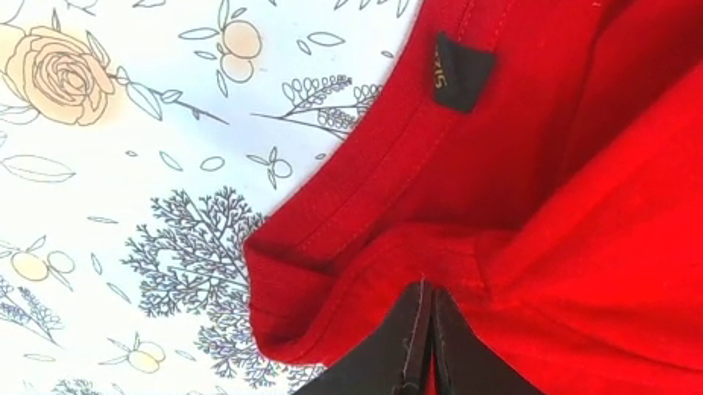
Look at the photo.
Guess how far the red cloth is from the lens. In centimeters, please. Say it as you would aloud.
seventeen centimetres
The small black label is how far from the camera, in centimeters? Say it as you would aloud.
fifteen centimetres
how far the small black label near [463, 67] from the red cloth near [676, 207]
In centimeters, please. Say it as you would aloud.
seven centimetres
